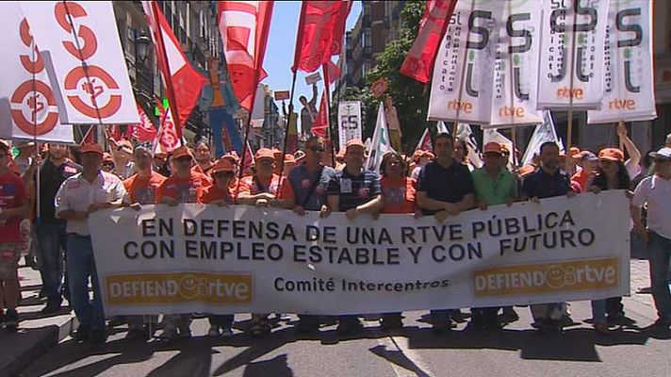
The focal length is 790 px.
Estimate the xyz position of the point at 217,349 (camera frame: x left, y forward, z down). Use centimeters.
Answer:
(109, 725, 148)

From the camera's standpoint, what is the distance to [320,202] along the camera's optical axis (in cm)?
777

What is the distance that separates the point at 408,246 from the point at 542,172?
153 cm

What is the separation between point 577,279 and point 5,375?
5160 millimetres

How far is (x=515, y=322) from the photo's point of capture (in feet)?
27.3

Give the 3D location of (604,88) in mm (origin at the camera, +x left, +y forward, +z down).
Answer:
(-2764, 8102, -1031)

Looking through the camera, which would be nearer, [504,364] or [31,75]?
[504,364]

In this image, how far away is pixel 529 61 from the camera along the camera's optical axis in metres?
8.31

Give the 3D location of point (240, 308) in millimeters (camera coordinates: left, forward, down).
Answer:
(890, 7406, 1129)

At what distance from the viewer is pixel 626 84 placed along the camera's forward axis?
8055 mm

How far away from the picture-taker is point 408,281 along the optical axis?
7.54 metres

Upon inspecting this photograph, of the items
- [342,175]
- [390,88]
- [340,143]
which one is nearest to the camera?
[342,175]

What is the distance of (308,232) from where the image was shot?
7.52m

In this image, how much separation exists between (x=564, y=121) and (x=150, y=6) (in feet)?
71.5

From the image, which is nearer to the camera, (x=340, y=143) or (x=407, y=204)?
(x=407, y=204)

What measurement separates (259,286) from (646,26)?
4653mm

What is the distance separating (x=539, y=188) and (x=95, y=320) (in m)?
4.50

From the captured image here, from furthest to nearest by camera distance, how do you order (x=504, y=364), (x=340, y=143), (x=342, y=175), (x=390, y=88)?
(x=390, y=88), (x=340, y=143), (x=342, y=175), (x=504, y=364)

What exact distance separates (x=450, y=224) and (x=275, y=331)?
210 cm

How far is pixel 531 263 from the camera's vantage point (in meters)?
7.57

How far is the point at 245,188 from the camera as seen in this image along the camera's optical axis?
8.56m

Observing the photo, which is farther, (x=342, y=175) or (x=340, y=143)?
(x=340, y=143)

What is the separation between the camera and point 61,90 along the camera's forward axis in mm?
7156
